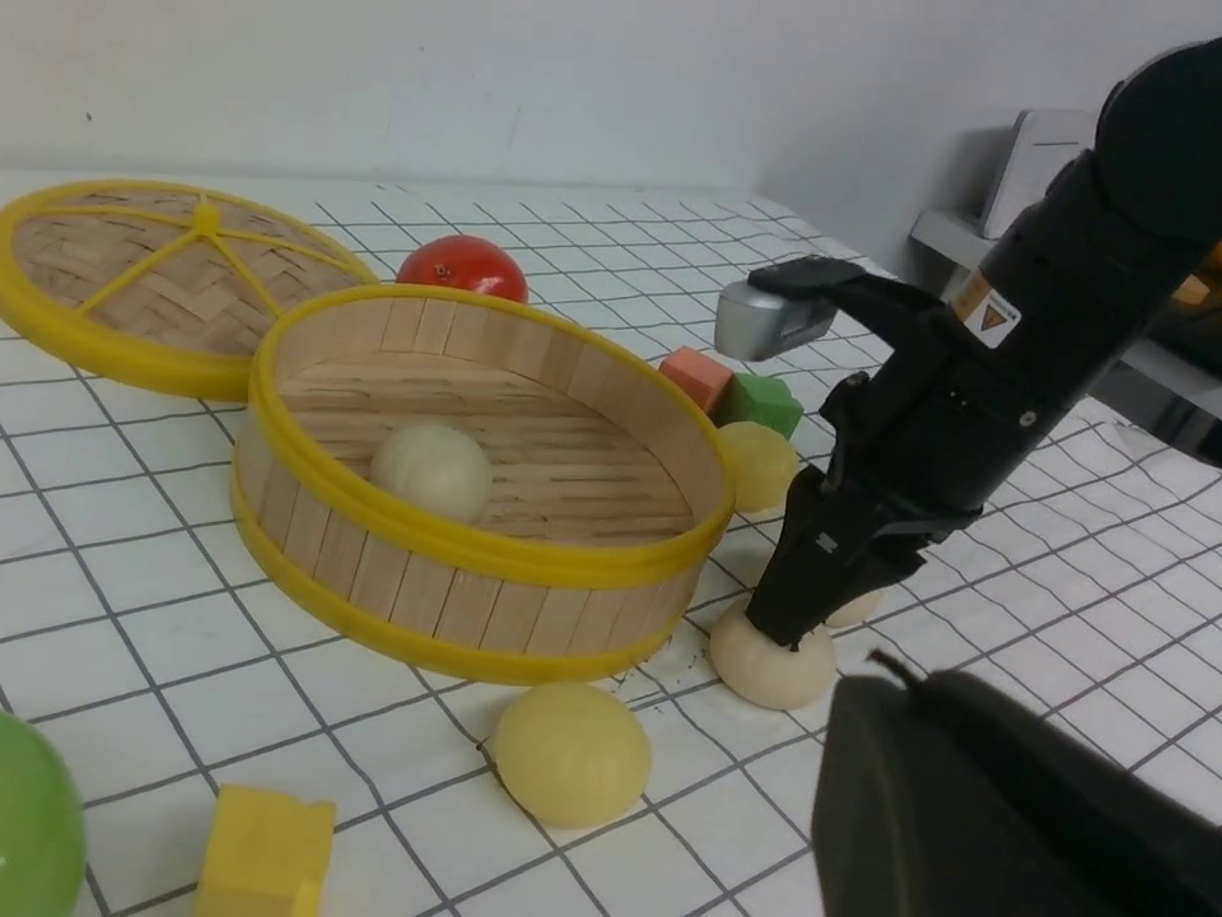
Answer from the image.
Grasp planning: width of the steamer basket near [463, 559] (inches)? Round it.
8

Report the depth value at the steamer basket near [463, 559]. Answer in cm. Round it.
42

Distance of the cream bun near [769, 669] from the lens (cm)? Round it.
48

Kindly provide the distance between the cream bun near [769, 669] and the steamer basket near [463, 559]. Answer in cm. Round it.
15

